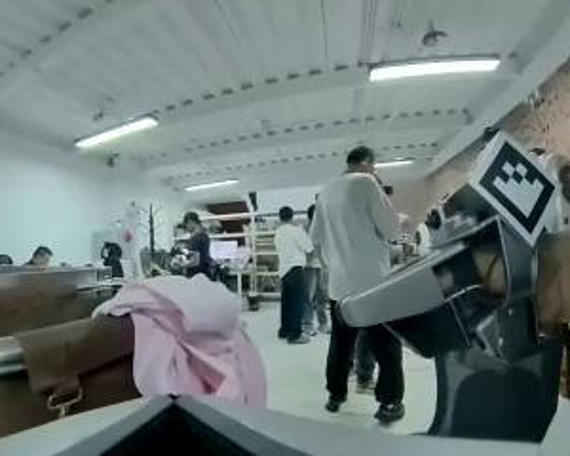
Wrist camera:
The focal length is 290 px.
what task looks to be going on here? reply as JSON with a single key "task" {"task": "handling a piece of cloth"}
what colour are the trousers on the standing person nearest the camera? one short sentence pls The trousers are black.
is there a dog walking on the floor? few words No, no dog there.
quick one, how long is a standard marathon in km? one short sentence A standard marathon is about 42.2 km long.
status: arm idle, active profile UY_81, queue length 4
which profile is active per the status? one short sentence The active profile is UY_81.
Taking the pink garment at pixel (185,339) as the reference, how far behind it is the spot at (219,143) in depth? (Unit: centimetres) Approximately 437 cm.
